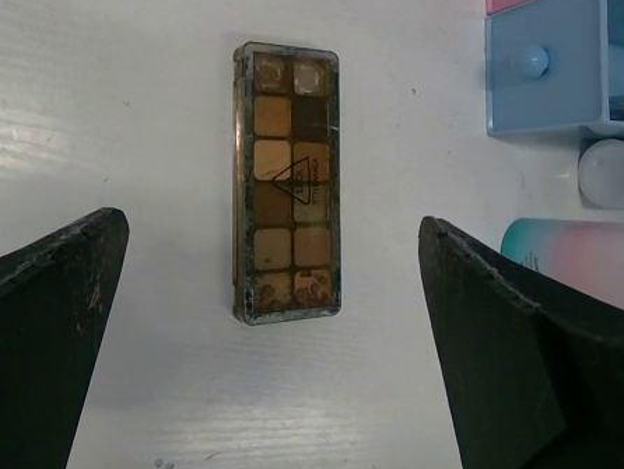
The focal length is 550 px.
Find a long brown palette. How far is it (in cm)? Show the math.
Position in the image: (286, 277)
Opposite edges: (287, 46), (287, 319)
Size in the image = 319 - 46 = 273 px
Real size ≈ 12.9 cm
Distance = focal length · real size / size in the image = 550 · 12.9 / 273 = 26.0 cm
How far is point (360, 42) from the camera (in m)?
0.291
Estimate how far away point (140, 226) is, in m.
0.235
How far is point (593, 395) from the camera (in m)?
0.064
